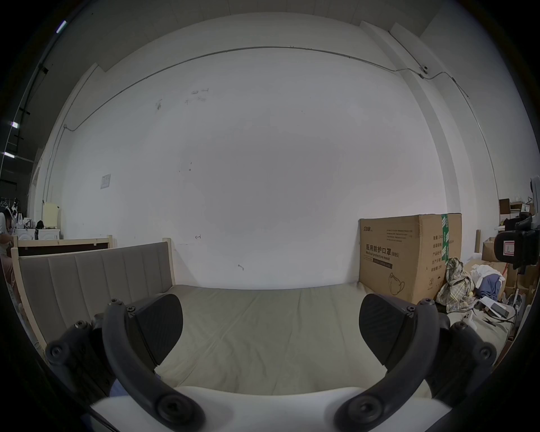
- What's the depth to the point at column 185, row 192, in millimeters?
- ~1170 mm
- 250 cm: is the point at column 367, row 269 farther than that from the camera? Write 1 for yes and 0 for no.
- 0
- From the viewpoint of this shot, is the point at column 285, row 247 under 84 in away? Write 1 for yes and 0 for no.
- 1
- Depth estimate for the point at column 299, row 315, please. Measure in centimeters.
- ~70.9 cm
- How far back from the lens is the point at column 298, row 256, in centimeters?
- ~112.6 cm
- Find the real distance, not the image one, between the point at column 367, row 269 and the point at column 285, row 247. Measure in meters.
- ~0.643 m
